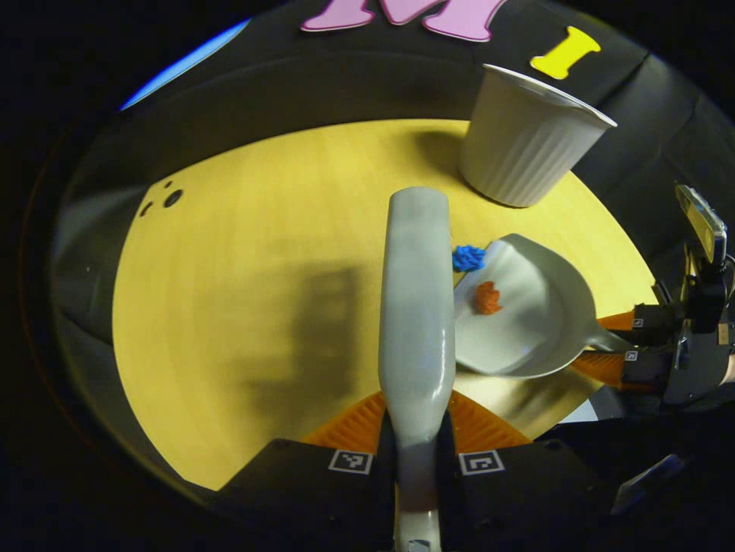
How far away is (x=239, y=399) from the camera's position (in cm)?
21.8

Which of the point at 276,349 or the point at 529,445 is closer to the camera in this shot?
the point at 529,445

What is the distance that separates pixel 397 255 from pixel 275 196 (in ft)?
0.979

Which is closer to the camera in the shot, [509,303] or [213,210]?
[509,303]

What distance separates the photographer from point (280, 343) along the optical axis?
0.818ft

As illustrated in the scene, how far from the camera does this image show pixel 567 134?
16.5 centimetres

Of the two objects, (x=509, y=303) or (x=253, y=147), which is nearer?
(x=509, y=303)

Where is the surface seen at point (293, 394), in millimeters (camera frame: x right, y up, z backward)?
(-85, -139, -225)

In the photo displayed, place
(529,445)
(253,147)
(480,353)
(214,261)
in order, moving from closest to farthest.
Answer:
(529,445) < (480,353) < (214,261) < (253,147)

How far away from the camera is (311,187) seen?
1.128ft

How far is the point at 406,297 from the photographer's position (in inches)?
4.15

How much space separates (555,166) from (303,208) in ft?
1.172

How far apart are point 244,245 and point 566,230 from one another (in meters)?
0.517

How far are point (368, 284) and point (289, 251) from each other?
4.35 inches

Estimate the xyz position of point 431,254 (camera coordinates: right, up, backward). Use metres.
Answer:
(0.030, 0.012, -0.114)

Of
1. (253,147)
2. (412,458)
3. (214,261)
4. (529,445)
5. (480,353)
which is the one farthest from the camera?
(253,147)

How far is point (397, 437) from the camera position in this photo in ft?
0.281

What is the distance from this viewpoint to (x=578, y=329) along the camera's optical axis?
0.649ft

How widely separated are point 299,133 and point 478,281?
468mm

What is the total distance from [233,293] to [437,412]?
0.273 meters

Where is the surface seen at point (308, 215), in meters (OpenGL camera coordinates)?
(-0.083, 0.092, -0.320)

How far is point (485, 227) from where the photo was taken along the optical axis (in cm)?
31.5

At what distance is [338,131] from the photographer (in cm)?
41.5
